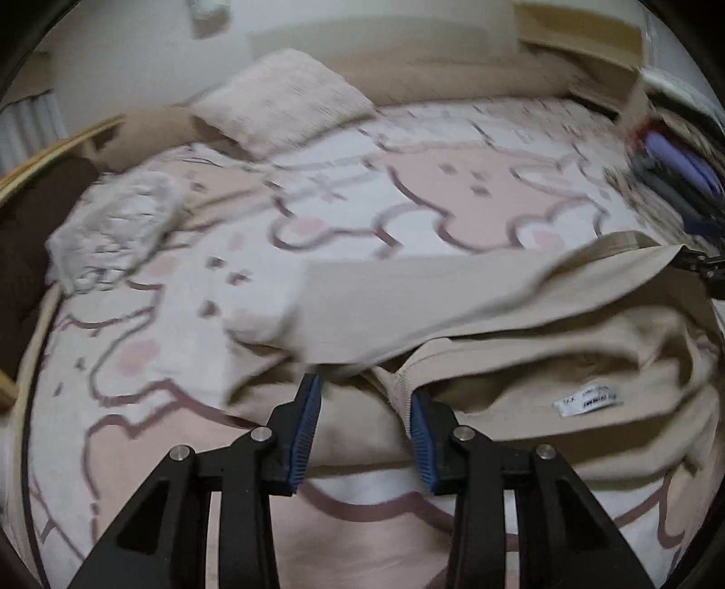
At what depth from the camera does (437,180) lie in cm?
36.7

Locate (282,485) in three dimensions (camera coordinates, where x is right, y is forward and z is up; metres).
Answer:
(-0.021, 0.063, -0.047)

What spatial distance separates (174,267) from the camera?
0.325 meters

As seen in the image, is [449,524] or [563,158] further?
[563,158]

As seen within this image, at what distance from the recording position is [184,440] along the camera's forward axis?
0.165 metres

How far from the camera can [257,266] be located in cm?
30.1

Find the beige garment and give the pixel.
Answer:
(454, 299)

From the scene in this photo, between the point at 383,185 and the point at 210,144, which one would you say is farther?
the point at 210,144

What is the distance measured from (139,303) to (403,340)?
34.3cm

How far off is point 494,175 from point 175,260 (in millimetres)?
501

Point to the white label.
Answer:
(589, 399)

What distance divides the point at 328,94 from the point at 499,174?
49.6cm

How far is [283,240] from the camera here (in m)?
0.325

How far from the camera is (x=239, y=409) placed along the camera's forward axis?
177 millimetres

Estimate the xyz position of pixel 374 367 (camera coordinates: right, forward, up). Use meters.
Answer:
(0.008, 0.148, -0.030)

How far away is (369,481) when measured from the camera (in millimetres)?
140

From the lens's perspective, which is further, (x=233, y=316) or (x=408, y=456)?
(x=233, y=316)

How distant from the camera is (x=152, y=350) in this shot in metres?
0.228

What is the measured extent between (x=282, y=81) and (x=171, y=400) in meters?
0.737
